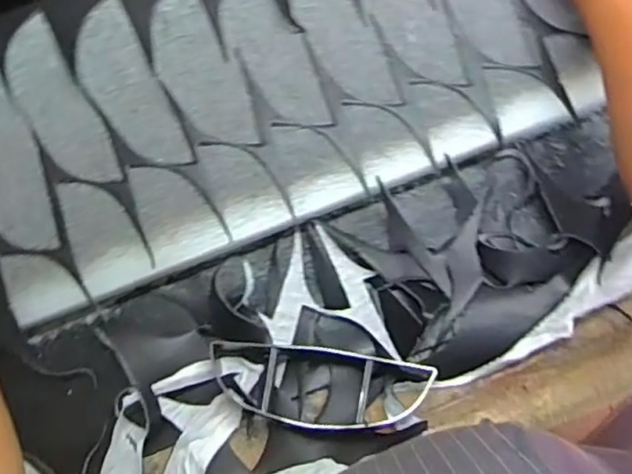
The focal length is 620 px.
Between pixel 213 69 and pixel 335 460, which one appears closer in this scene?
pixel 335 460

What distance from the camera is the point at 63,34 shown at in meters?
0.556

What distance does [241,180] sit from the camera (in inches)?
21.15

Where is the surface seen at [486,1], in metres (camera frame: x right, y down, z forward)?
(0.152, -0.210, 0.559)

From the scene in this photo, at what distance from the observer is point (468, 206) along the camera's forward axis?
1.841 ft

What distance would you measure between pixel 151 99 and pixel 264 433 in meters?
0.302

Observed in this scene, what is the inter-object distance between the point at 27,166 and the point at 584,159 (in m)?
0.494

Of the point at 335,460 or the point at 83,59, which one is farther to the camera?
the point at 83,59

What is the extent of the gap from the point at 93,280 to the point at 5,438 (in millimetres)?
144

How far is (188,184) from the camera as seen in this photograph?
1.755 ft

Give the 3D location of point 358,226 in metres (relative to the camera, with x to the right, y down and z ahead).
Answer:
(0.039, -0.010, 0.575)

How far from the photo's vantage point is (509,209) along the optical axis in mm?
565

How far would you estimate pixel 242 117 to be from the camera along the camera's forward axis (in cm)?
54.4

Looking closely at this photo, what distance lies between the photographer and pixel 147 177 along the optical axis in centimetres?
53.6

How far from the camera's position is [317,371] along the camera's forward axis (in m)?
0.524

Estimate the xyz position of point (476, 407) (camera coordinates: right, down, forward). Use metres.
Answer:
(0.127, 0.135, 0.495)

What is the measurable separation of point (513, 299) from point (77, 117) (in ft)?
1.332

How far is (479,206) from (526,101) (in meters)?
0.099

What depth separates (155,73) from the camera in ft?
1.784

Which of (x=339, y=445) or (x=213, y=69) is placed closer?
(x=339, y=445)

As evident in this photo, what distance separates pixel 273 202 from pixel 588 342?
288 millimetres
